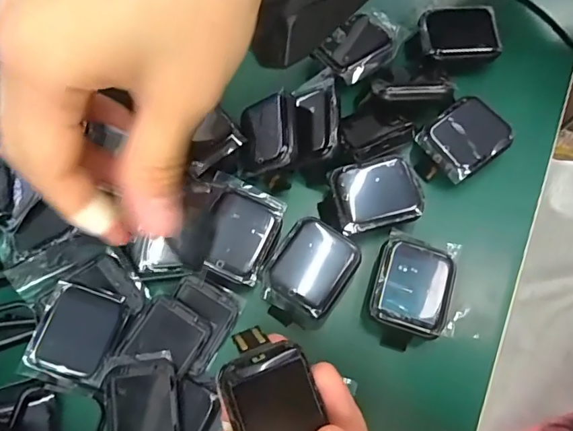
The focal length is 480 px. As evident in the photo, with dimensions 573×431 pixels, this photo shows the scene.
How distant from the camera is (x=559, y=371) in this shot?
357 millimetres

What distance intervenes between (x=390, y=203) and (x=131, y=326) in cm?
13.7

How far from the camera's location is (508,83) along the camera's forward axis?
11.39 inches

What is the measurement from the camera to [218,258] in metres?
0.223

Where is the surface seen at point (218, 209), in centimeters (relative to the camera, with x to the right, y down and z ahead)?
(-3.3, -0.3, 22.9)

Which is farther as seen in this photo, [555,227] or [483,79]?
[555,227]

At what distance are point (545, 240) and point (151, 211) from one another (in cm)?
34.7

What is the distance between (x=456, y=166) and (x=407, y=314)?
8.1 cm

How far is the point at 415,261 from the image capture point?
0.225 metres

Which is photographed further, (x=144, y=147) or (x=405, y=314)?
(x=405, y=314)

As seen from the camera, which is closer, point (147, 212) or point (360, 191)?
point (147, 212)

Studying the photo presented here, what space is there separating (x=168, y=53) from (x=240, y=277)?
116 mm

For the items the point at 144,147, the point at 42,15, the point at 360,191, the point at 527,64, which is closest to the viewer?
the point at 42,15

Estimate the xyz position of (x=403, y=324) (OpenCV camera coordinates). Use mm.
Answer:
(53, 50, 216)

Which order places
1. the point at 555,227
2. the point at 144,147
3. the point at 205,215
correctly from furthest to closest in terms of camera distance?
the point at 555,227 > the point at 205,215 > the point at 144,147

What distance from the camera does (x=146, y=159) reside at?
161 millimetres

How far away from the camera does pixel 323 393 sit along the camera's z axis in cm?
17.3

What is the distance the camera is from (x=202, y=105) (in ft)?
0.507

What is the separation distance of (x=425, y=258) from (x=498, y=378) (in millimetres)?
215

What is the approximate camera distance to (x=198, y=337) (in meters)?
0.221

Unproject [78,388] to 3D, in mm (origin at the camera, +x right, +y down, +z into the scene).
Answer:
(-93, 78, 213)

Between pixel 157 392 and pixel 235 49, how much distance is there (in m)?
0.149

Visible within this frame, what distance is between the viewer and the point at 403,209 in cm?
23.4
